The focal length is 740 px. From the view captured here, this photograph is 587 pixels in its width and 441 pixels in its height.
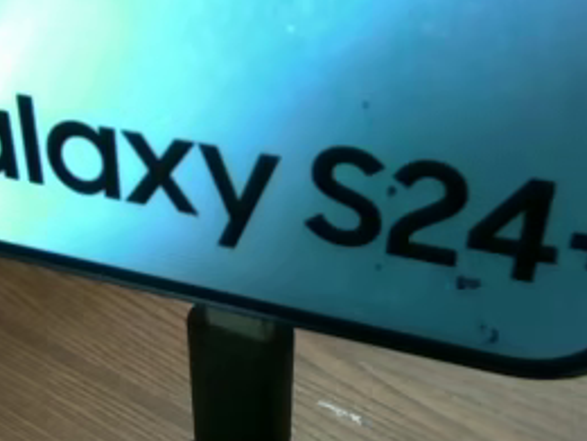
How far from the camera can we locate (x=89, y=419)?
0.446 metres

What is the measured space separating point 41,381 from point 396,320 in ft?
1.437

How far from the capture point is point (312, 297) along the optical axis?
0.064 metres

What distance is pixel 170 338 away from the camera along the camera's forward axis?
0.451 m

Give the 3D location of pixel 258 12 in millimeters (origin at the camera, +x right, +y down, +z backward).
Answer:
(-3, -15, -54)

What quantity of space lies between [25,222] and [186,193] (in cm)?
1.8

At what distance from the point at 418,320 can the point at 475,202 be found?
0.012 meters

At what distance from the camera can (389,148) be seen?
0.185 ft

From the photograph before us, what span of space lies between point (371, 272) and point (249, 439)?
3.4cm

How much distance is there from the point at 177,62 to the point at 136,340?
0.415 meters

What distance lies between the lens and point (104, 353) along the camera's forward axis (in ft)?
1.491

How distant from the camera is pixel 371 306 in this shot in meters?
0.063

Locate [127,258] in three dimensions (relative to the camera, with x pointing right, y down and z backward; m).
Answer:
(-0.016, 0.004, -0.068)

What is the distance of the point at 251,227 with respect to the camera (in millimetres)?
63

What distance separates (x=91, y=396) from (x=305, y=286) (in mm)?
419

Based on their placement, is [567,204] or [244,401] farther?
[244,401]

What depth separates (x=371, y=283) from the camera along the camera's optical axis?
0.062 metres

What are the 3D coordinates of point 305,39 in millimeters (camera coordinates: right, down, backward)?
(1, -13, -54)

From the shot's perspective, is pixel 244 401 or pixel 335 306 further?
pixel 244 401

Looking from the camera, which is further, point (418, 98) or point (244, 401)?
point (244, 401)

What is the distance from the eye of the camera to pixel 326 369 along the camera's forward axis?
1.416 feet
